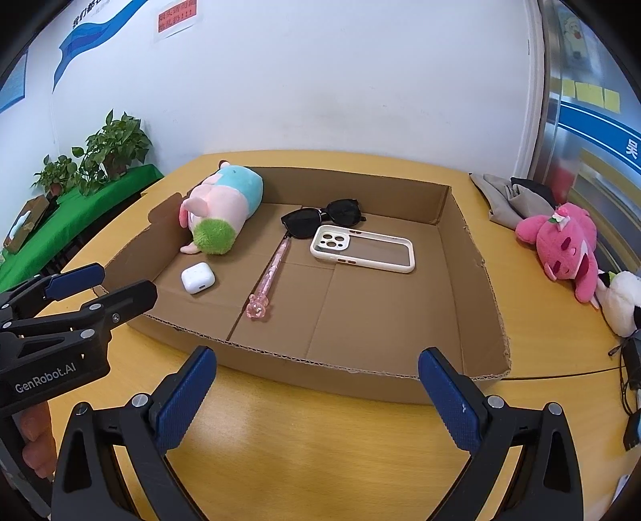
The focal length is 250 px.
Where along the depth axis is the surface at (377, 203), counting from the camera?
approximately 42.4 cm

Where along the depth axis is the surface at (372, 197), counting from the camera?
approximately 41.8 cm

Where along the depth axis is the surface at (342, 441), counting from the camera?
approximately 17.9 cm

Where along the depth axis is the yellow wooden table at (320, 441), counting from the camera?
approximately 17.9 cm

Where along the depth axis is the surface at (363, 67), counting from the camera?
approximately 58.4 cm

